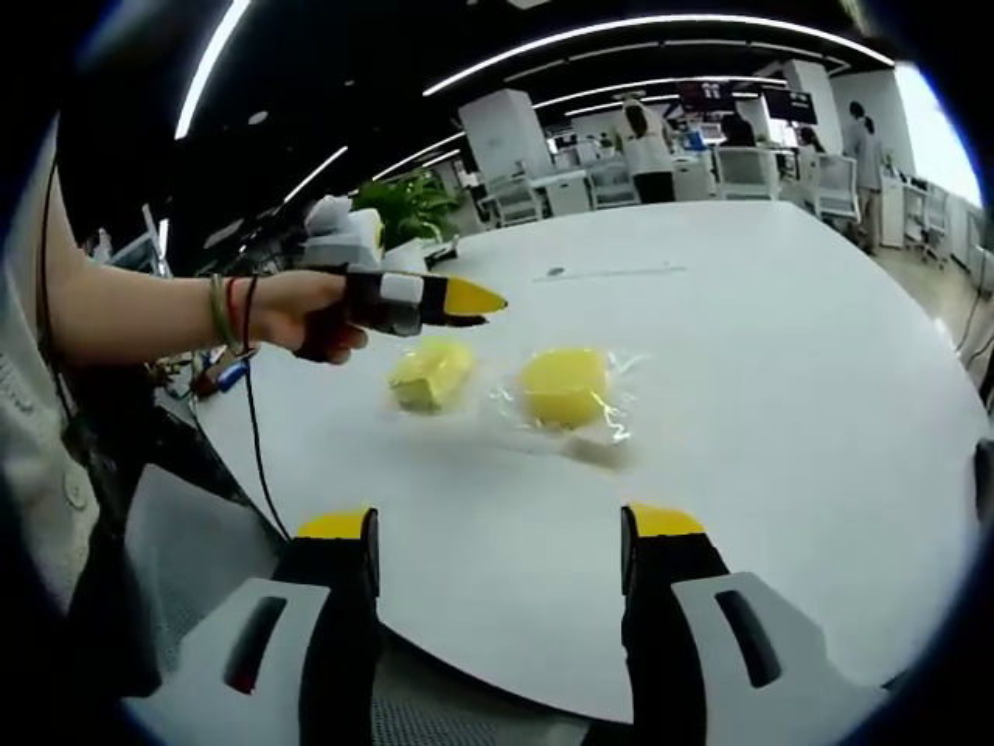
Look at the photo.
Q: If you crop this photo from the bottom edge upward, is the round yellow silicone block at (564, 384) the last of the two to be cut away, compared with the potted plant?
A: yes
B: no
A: B
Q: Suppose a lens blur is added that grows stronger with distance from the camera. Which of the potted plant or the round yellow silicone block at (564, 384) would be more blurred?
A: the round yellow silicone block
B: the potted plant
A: B
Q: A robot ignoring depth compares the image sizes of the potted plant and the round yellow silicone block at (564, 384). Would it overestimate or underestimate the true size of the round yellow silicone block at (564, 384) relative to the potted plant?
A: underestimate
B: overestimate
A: B
